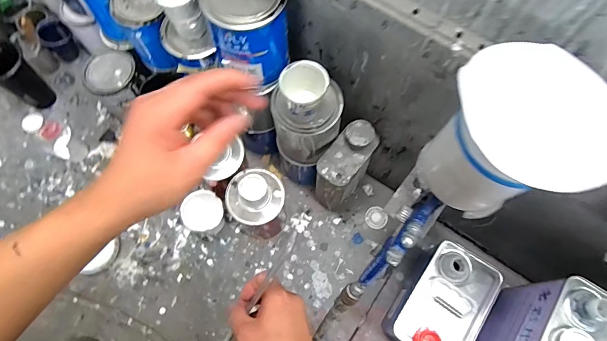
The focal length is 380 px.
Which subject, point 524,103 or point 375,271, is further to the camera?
point 375,271

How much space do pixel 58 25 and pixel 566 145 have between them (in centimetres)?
100.4

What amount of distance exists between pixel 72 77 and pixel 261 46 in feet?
2.034

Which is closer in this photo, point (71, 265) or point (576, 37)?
point (71, 265)

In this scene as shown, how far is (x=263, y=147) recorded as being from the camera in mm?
776

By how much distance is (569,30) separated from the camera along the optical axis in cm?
32.2

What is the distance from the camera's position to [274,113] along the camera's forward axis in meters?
0.570

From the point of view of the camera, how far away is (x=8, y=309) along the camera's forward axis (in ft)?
0.917

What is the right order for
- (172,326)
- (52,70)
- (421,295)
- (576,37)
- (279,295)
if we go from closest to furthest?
(576,37) < (279,295) < (421,295) < (172,326) < (52,70)

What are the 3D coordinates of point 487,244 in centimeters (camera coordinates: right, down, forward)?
(36.1, 14.6, 73.6)

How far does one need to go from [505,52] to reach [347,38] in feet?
0.861

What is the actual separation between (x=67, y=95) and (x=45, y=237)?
0.729 m

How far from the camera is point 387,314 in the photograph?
711mm

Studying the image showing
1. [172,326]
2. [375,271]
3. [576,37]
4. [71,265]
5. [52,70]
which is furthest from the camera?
[52,70]

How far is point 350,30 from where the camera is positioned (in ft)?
1.566

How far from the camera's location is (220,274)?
0.726 m

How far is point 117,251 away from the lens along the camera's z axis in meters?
0.738

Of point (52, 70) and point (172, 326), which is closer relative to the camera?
point (172, 326)

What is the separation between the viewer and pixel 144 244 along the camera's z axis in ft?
2.464

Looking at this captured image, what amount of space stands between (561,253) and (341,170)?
0.420 metres

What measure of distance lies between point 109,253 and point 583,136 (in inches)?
29.56

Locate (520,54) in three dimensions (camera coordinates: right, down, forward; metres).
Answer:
(0.157, -0.084, 0.271)

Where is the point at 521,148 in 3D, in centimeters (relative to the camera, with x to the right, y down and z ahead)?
(14.9, -1.5, 25.7)
